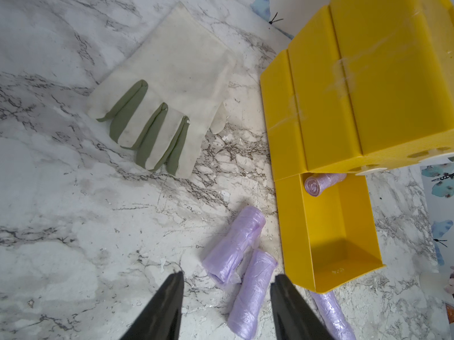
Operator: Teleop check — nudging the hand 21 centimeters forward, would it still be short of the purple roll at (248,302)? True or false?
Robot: False.
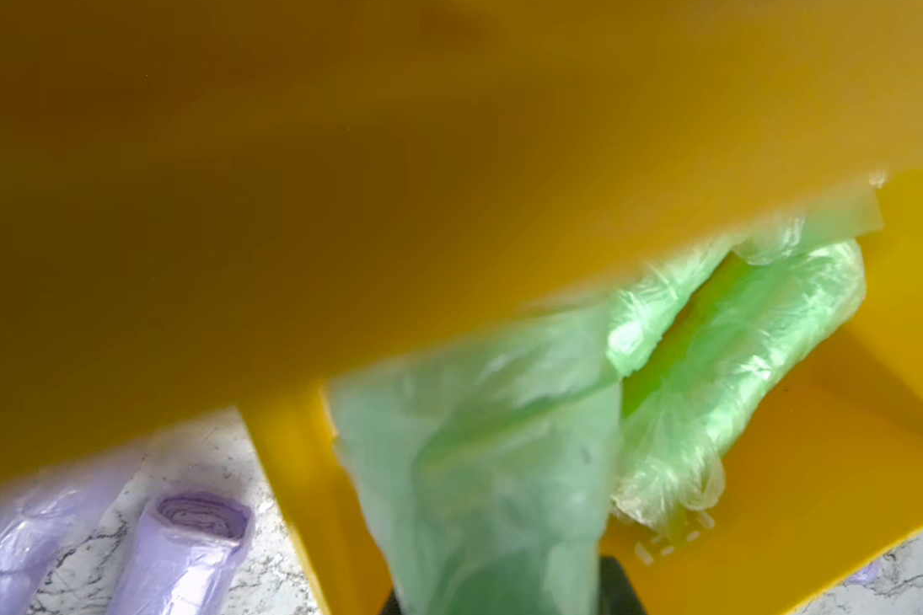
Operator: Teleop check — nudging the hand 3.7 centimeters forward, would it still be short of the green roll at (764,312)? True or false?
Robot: True.
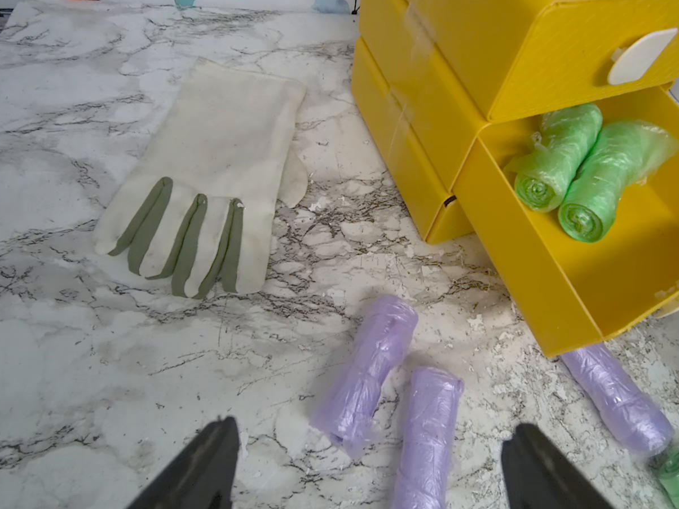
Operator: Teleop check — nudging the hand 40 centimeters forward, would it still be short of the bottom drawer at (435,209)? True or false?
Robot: False.
